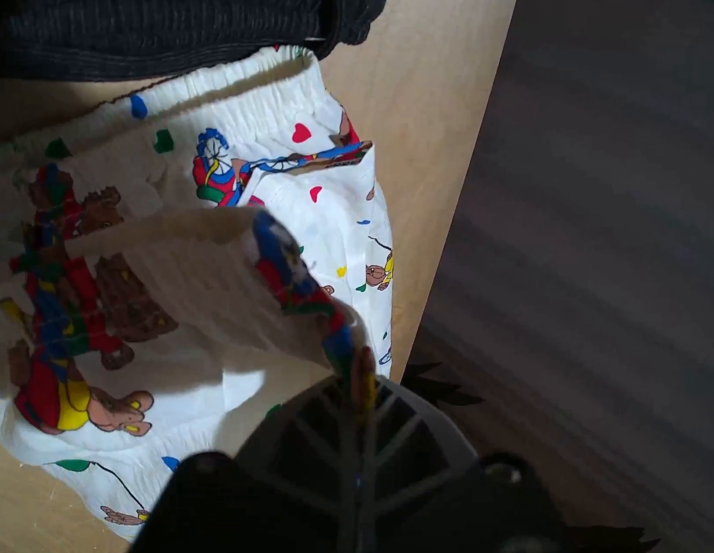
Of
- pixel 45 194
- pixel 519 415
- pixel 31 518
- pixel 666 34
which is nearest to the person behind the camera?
pixel 45 194

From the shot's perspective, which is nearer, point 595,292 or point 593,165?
point 593,165

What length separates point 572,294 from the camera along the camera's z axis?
91.3 cm

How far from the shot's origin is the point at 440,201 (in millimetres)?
358

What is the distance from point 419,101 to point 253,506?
243 mm

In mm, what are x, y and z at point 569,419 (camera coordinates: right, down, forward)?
(559, 380, 1088)

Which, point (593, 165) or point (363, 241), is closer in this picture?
point (363, 241)

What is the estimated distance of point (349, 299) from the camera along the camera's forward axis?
306 mm

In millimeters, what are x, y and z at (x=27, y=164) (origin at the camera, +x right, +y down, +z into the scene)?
(-100, -33, 119)

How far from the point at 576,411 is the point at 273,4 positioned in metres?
1.180

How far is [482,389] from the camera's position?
128.6 centimetres

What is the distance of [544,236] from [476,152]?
0.779 ft

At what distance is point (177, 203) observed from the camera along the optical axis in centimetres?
15.4

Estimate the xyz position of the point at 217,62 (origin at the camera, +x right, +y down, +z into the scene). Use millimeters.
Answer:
(-49, -75, 144)

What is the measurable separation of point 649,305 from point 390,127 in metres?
0.793

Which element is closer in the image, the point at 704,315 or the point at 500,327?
the point at 704,315

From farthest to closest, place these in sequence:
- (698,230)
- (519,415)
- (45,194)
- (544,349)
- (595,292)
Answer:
1. (519,415)
2. (544,349)
3. (595,292)
4. (698,230)
5. (45,194)

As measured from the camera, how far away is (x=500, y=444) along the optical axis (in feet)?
4.421

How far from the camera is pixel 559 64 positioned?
0.717m

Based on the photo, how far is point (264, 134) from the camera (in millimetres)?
161

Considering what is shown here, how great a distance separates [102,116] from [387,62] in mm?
145

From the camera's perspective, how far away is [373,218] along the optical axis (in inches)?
10.21

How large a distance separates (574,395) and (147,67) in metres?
1.164
